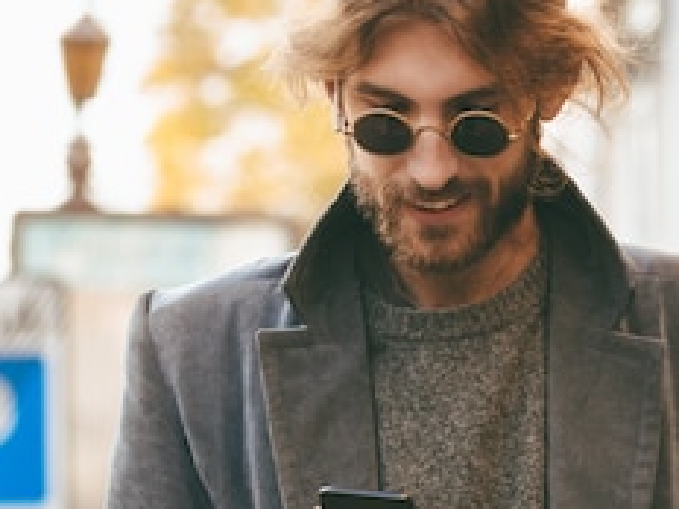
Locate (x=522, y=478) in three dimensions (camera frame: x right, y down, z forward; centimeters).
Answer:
(16, 19, 325)

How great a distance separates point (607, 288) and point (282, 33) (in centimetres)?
37

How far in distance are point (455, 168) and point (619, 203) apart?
2400 cm

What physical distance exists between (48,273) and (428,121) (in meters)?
12.1

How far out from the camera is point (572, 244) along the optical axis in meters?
3.37

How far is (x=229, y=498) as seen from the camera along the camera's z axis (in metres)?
3.27

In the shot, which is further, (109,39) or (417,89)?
(109,39)

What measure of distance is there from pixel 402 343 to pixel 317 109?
488 millimetres

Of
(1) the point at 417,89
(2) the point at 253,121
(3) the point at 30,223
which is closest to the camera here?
(1) the point at 417,89

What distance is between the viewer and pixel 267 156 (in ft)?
112

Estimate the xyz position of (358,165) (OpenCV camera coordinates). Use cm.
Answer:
(2, -8, 322)

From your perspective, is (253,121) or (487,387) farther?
(253,121)

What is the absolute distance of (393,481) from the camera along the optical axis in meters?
3.24

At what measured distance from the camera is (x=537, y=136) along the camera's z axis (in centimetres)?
325

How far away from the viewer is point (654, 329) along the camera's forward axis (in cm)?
333

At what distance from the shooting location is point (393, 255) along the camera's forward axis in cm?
326

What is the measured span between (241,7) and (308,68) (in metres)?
20.8

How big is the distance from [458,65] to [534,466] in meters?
0.37

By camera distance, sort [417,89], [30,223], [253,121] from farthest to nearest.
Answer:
[253,121], [30,223], [417,89]

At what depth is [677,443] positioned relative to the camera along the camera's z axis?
331 centimetres

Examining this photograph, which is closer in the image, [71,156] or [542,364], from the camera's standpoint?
[542,364]

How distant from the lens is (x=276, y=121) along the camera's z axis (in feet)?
112

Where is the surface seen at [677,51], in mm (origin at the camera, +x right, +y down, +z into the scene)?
(2157, -1298, 23858)
